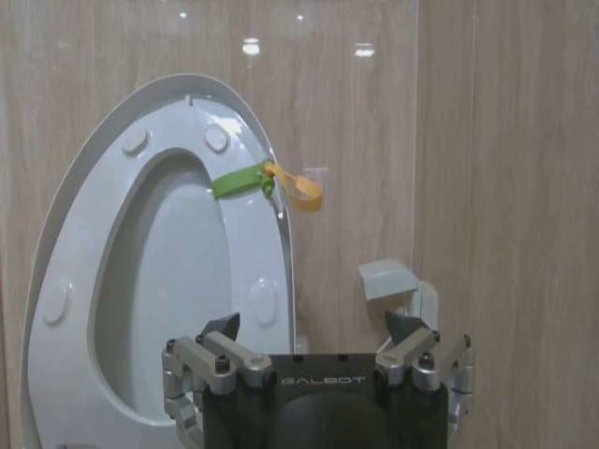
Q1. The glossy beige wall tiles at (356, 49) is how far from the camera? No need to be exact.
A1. 75 cm

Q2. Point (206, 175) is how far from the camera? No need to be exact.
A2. 49 cm

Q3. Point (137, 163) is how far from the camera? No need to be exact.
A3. 47 cm

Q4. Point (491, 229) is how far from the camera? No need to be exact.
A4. 46 cm

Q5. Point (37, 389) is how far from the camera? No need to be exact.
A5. 42 cm

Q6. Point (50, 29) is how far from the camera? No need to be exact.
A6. 75 cm

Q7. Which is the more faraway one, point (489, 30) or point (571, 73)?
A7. Point (489, 30)

